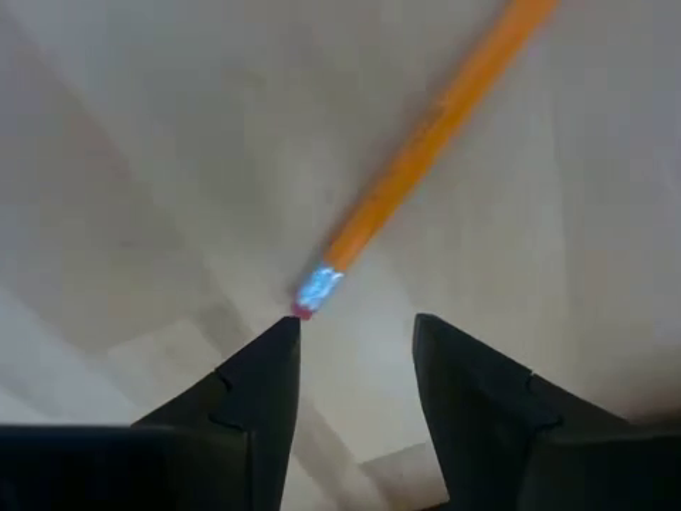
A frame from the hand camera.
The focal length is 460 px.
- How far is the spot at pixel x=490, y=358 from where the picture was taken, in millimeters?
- About 83 millimeters.
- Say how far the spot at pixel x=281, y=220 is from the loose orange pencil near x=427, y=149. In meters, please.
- About 0.04 meters.
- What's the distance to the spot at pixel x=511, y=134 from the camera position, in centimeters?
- About 11 centimeters.
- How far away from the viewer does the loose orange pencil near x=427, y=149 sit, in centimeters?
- About 11 centimeters.
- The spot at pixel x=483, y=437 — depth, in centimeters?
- About 8 centimeters.
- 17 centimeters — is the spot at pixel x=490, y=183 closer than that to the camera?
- Yep.
